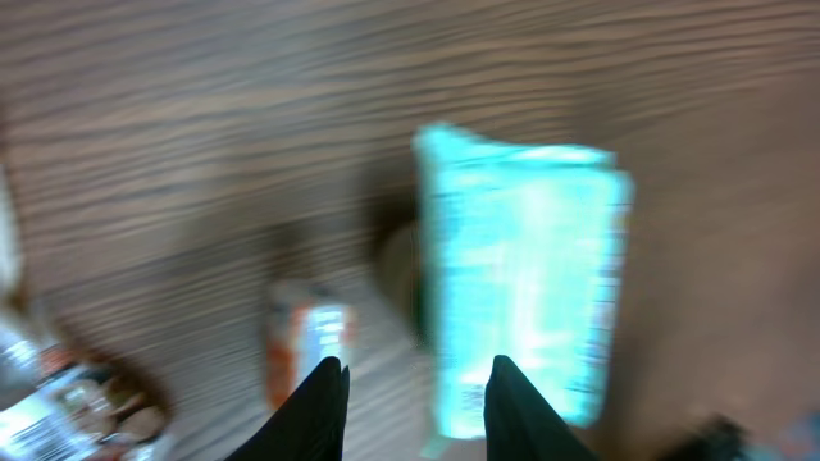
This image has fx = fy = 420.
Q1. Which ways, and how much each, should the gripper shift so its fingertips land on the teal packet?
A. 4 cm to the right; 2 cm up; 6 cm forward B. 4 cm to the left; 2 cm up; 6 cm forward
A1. A

